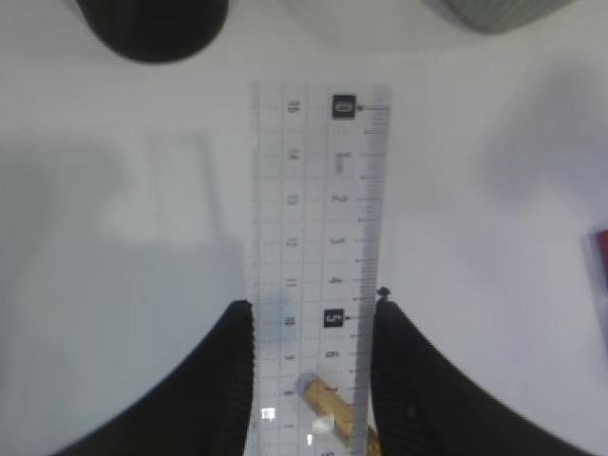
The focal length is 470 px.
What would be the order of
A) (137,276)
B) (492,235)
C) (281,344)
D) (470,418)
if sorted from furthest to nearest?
(492,235) → (137,276) → (281,344) → (470,418)

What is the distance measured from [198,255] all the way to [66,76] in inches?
4.77

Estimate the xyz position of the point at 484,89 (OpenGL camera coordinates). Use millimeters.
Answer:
(108, 73, -281)

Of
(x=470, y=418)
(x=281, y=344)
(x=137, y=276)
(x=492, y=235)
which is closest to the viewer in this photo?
(x=470, y=418)

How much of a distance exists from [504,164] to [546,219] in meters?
0.038

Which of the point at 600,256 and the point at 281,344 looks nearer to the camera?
the point at 281,344

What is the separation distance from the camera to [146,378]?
8.66 inches

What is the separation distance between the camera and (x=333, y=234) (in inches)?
4.71

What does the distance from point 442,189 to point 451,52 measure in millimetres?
88

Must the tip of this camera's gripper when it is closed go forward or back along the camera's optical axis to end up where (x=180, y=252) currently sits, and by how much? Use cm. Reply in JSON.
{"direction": "forward", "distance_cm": 11.6}

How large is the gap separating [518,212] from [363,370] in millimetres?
175

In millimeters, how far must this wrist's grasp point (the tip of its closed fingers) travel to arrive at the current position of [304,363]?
10

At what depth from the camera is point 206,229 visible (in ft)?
0.792

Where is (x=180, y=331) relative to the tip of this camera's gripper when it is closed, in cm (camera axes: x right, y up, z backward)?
(-6.2, -2.6, -10.6)

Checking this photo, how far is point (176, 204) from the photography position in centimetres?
24.3

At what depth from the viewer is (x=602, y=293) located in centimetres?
25.6

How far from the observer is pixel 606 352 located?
0.248m

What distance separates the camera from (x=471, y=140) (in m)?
0.272

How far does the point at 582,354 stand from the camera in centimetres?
24.6

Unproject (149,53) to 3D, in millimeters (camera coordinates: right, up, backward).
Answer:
(-82, 84, -250)

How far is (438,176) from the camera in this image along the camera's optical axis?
26.4 cm

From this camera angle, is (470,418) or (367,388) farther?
(367,388)

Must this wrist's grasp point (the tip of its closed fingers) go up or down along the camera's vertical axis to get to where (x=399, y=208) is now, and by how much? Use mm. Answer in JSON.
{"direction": "up", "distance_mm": 34}

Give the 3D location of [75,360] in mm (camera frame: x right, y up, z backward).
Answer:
(-106, -69, -219)

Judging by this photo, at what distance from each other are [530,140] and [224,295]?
196mm

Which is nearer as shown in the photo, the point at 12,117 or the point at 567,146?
the point at 12,117

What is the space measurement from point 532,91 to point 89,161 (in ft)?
0.840
